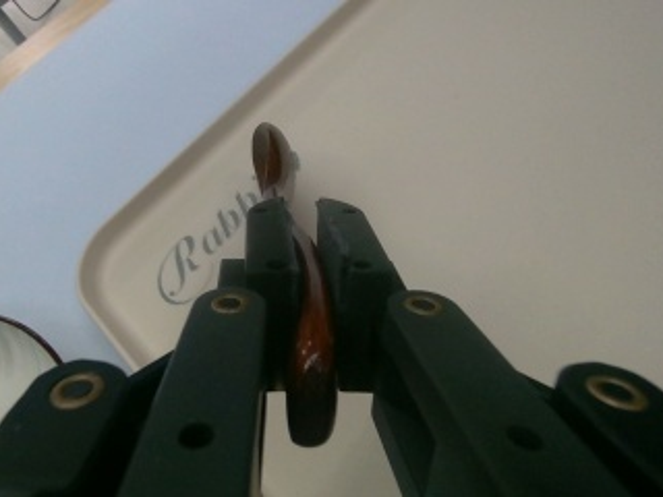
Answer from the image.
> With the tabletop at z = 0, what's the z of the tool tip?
About 9.0cm.
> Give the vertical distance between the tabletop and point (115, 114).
About 0.0cm.
